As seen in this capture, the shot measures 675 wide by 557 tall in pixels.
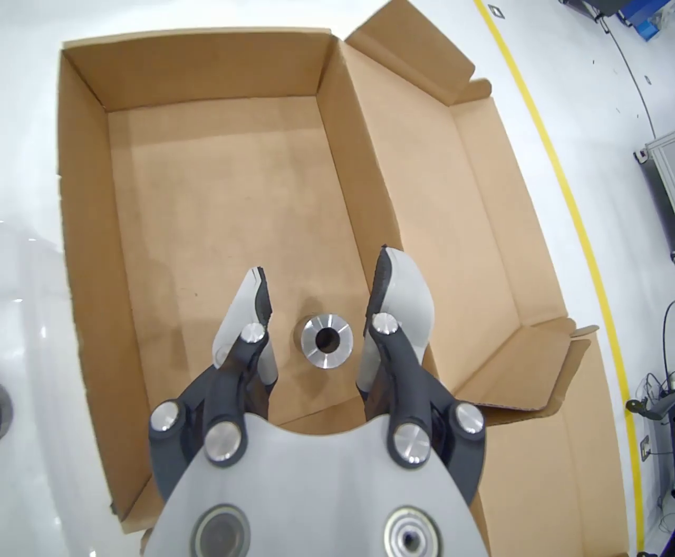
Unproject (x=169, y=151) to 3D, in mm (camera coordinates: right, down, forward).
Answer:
(-146, -107, 223)

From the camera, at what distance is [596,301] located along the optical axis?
1.250 m

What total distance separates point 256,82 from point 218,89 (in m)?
0.037

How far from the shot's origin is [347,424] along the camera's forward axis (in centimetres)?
18.7

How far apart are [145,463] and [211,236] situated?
174 mm

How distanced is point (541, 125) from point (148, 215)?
1970 mm

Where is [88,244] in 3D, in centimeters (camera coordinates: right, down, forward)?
(-16.1, -1.7, 16.0)

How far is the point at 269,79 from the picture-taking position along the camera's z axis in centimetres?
23.4

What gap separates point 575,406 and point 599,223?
177.2 centimetres

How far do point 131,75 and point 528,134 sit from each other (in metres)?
1.779

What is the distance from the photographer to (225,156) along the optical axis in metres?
0.234

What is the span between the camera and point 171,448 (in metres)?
0.062

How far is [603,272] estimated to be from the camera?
1.315m

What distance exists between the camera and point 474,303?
0.230m

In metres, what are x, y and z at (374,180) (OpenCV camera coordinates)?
(0.036, -0.073, 0.206)

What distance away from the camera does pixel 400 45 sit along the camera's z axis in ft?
0.753

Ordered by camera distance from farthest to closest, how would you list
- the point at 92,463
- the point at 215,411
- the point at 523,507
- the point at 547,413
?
the point at 523,507, the point at 92,463, the point at 547,413, the point at 215,411

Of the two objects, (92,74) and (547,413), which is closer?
(547,413)

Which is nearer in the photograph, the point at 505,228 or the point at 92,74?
the point at 92,74

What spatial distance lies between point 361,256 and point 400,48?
8.11 inches

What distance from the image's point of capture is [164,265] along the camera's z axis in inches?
8.18

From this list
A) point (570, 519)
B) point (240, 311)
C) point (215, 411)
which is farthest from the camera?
point (570, 519)

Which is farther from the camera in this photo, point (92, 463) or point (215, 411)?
point (92, 463)
